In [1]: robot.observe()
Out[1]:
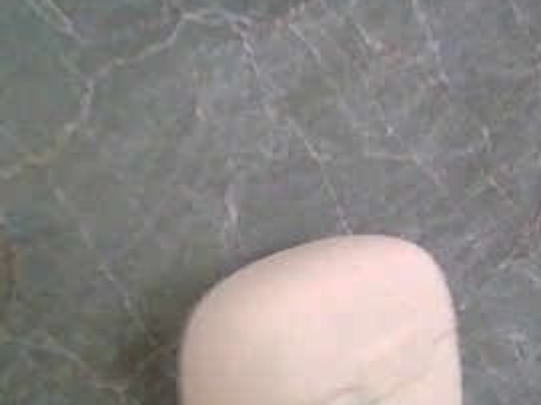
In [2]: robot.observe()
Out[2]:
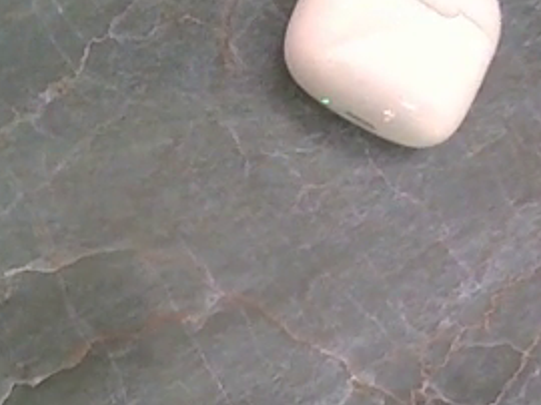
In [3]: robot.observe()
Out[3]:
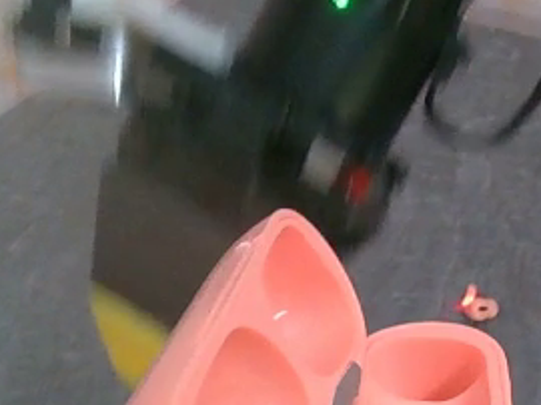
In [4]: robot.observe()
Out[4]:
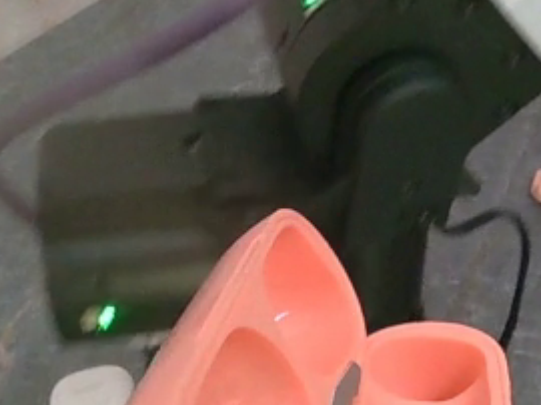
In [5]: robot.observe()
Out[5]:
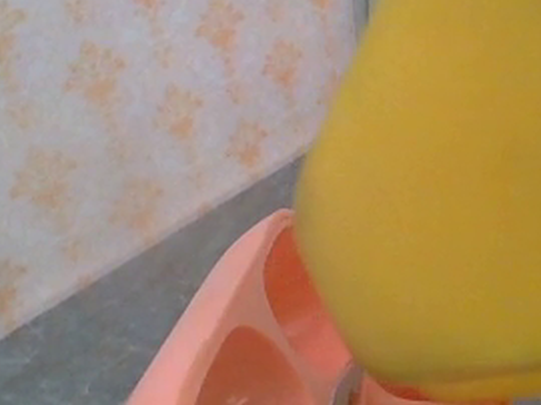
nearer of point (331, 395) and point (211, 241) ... point (331, 395)
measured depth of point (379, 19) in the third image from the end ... 22.4 centimeters
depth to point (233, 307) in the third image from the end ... 8.0 centimeters
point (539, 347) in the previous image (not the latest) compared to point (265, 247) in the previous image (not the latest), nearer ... point (265, 247) in the previous image (not the latest)
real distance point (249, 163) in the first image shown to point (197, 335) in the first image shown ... 3.5 centimeters
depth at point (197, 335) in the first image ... 9.8 centimeters
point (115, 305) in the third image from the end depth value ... 22.6 centimeters
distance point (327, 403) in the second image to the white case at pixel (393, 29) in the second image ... 8.3 centimeters
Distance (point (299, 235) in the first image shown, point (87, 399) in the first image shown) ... 3.9 centimeters
